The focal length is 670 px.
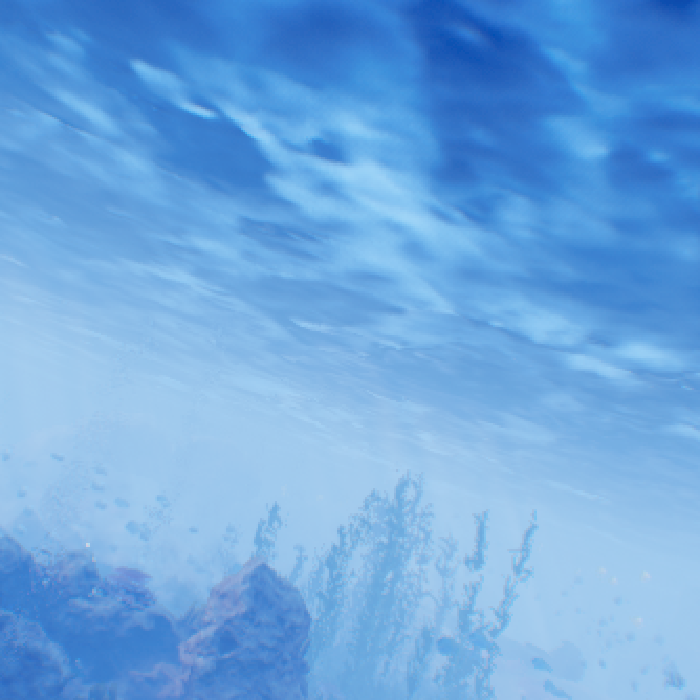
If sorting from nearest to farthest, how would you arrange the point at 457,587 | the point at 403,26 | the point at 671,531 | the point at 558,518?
1. the point at 403,26
2. the point at 671,531
3. the point at 457,587
4. the point at 558,518

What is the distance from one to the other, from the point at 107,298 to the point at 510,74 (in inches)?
996

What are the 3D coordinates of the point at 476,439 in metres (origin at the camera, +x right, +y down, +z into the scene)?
(6.48, 4.80, 36.05)

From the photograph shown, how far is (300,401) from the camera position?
4187 cm

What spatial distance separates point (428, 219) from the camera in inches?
588

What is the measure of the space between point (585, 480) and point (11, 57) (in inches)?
1334

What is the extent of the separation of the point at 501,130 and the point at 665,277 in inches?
211

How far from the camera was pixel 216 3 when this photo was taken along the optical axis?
34.1 feet

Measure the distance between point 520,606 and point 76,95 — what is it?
62476mm

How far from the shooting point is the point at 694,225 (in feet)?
41.0

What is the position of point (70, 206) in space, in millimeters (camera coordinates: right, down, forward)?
(-8948, -4526, 20734)

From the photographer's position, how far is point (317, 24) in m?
10.3

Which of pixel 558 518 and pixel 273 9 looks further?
pixel 558 518

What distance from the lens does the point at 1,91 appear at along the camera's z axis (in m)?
14.9

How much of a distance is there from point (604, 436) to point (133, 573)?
19.9 metres

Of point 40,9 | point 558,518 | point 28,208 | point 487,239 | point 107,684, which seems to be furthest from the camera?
point 558,518

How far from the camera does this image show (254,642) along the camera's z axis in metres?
12.7

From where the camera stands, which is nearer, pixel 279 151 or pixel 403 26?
pixel 403 26

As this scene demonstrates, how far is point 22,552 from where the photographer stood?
13977 millimetres

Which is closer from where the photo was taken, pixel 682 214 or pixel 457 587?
pixel 682 214

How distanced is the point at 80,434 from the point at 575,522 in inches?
1577

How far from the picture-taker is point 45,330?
46.9 m

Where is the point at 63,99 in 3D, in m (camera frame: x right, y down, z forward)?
(-6.33, -5.47, 14.46)
